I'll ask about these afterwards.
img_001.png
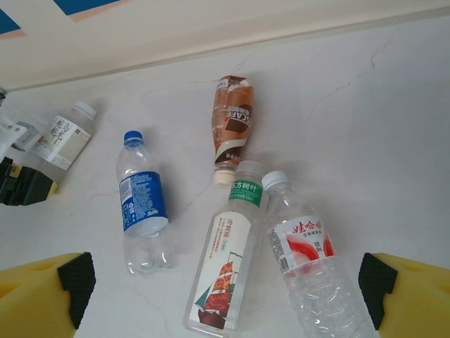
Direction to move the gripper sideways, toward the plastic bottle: left.
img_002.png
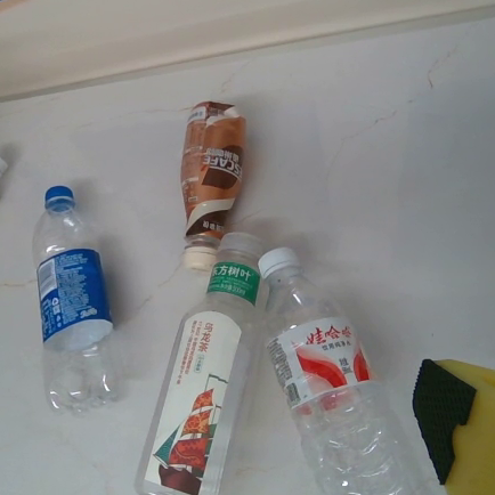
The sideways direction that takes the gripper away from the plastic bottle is left.
